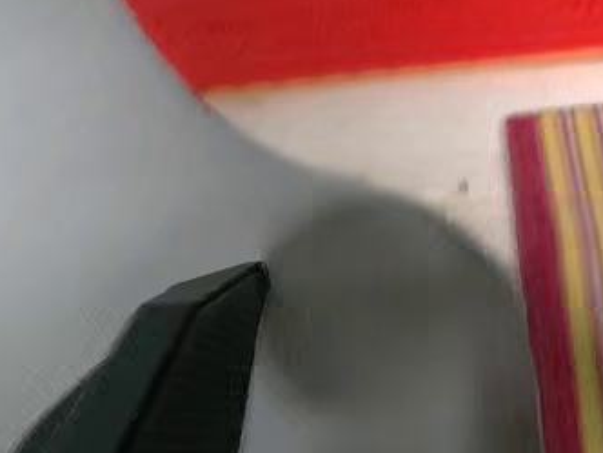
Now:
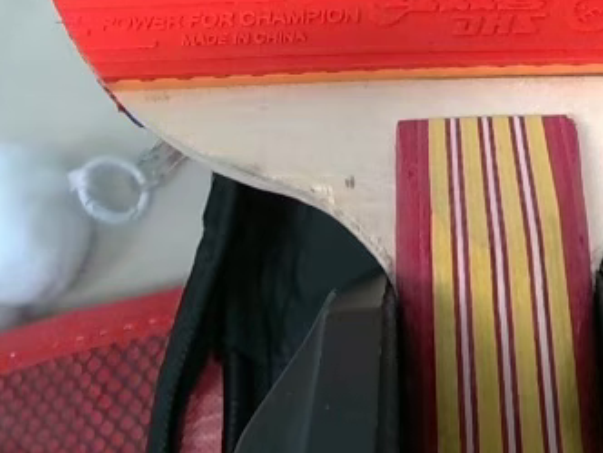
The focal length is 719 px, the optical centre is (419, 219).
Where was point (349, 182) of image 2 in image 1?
moved
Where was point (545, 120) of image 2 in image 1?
moved
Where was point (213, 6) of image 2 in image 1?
moved
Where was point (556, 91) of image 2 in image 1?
moved
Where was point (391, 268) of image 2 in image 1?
on the gripper
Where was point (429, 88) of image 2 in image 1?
moved
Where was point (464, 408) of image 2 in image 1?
moved
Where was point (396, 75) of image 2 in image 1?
moved
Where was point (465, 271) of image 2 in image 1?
moved
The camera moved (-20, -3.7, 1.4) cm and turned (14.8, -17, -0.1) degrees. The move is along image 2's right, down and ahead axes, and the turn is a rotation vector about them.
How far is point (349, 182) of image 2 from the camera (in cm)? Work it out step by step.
In image 1: it moved, so can't triangulate
Depth by eye ≈ 9.6 cm
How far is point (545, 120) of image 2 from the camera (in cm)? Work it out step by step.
In image 1: it moved, so can't triangulate
Depth by eye ≈ 10.0 cm
